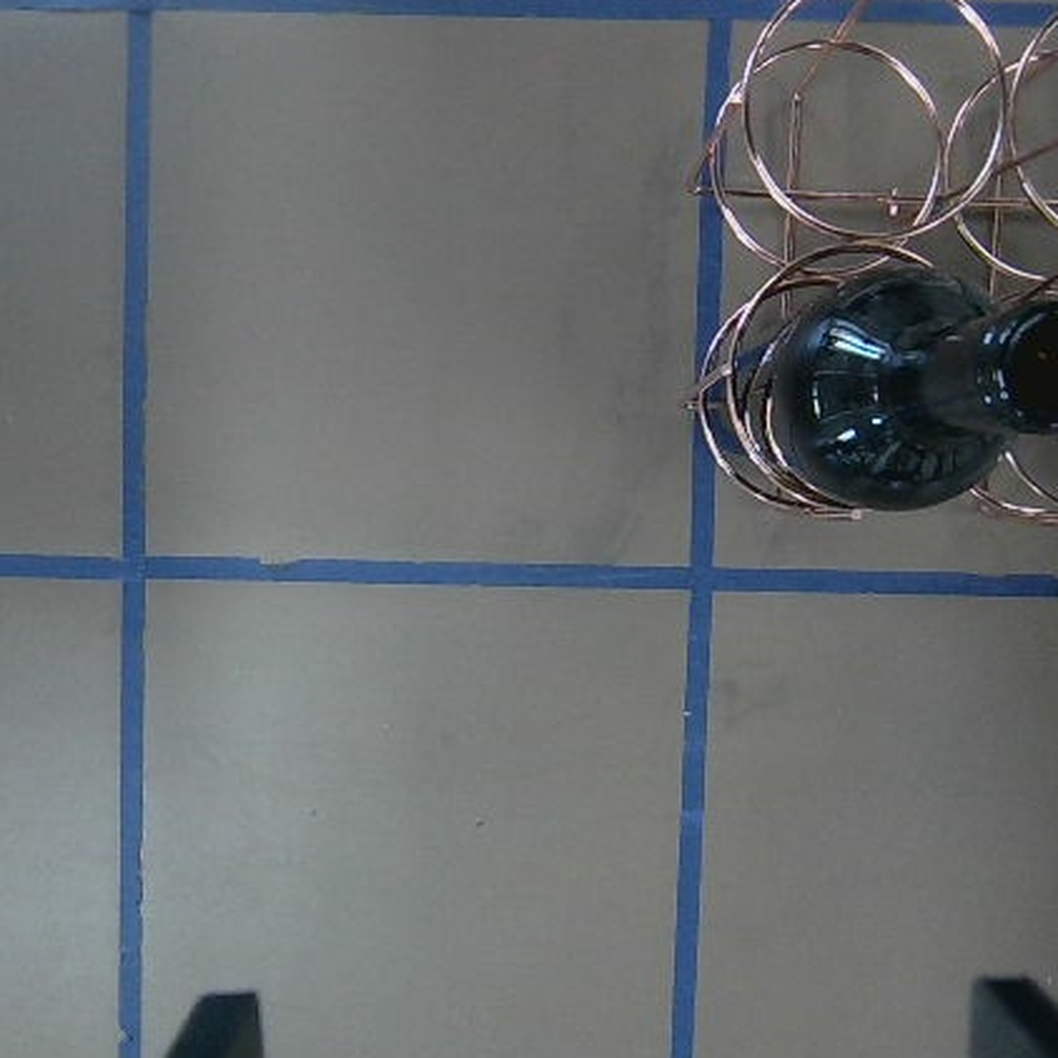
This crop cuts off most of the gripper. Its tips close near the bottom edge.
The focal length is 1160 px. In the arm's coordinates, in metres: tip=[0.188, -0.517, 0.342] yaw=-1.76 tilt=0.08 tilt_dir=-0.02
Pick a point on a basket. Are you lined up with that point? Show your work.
Basket: at (893, 106)
Going straight down, the gripper lands at: (563, 708)
Error right in the image ≈ 0.141 m
Error up in the image ≈ 0.254 m
Image right, in the arm's axes = (cos(yaw), sin(yaw)) = (cos(-1.76), sin(-1.76)) = (-0.188, -0.982)
Image up, in the arm's axes = (-sin(yaw), cos(yaw)) = (0.982, -0.188)
Move = error right × image right + error up × image up = 0.141 × (-0.188, -0.982) + 0.254 × (0.982, -0.188) = (0.223, -0.186) m
Goal = tip + move = (0.188, -0.517) + (0.223, -0.186) = (0.411, -0.703) m
Distance to move = √(0.223² + (-0.186)²) = 0.290 m
Lined up (within 0.02 m)? 0.290 ≥ 0.02, so no
